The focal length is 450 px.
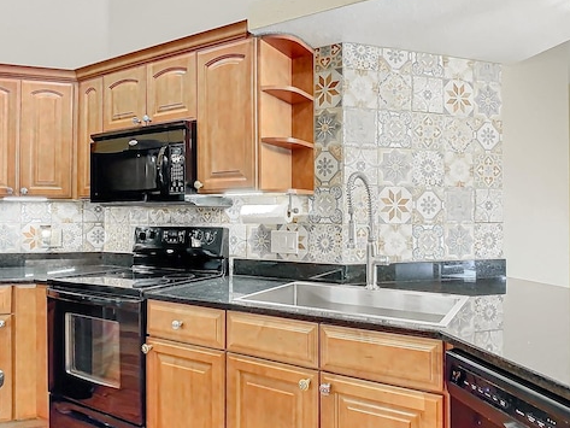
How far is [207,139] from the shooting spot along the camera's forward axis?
2.25m

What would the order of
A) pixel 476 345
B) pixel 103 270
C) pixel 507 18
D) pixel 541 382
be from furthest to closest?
1. pixel 103 270
2. pixel 507 18
3. pixel 476 345
4. pixel 541 382

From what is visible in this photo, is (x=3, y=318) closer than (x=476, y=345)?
No

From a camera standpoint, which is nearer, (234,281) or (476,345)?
(476,345)

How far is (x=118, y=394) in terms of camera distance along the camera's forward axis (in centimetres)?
204

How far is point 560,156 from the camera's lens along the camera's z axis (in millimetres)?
2563

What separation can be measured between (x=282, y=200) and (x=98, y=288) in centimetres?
96

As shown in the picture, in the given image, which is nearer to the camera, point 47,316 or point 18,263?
point 47,316

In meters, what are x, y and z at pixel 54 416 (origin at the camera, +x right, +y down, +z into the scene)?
(-1.18, 1.04, 2.32)

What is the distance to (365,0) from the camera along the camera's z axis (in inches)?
71.0

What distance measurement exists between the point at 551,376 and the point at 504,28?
1641 millimetres

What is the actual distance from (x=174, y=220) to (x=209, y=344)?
113 cm

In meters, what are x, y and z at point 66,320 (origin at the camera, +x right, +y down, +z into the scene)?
(-1.07, 0.52, 2.24)

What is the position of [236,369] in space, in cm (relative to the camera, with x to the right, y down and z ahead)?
(-19, 60, 174)

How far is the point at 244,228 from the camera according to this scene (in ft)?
8.21

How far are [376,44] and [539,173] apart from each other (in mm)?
1178

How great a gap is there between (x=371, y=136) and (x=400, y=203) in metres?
0.37

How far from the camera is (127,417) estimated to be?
2.02 meters

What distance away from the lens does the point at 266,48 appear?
2149mm

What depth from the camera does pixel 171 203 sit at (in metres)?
2.45

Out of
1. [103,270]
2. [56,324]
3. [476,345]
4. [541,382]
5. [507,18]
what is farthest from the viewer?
[103,270]

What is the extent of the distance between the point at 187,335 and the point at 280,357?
1.45 feet

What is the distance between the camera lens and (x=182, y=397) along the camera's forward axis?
6.15ft
